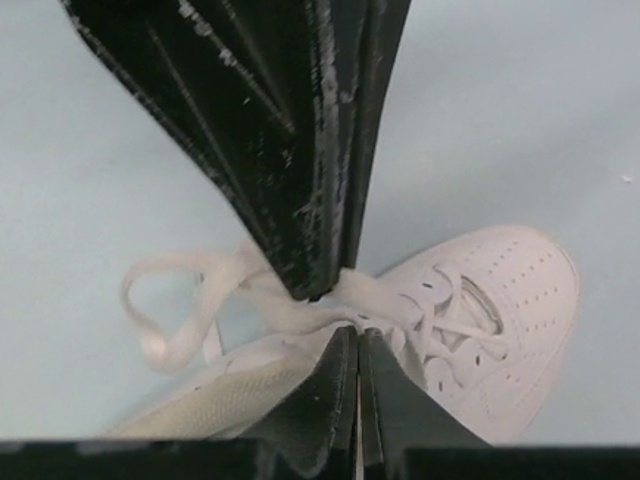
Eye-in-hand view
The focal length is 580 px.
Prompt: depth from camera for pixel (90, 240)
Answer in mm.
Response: 294mm

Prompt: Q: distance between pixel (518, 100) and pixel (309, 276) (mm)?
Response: 322mm

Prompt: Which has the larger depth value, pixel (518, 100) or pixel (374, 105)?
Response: pixel (518, 100)

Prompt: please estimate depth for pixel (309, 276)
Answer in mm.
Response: 122mm

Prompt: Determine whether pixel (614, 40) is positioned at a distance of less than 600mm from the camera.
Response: yes

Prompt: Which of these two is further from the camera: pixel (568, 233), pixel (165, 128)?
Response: pixel (568, 233)

